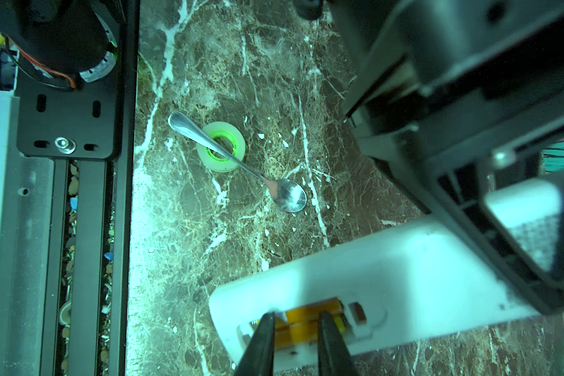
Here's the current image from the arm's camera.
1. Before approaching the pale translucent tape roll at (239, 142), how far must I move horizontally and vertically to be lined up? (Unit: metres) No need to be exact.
0.06 m left, 0.03 m up.
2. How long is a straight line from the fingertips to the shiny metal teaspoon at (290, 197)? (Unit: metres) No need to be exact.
0.16 m.
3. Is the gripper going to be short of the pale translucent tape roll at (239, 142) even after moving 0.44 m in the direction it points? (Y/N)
N.
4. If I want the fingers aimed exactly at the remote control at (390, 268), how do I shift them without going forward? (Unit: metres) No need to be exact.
0.04 m right, 0.03 m up.
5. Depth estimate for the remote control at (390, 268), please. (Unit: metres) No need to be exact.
0.09 m.
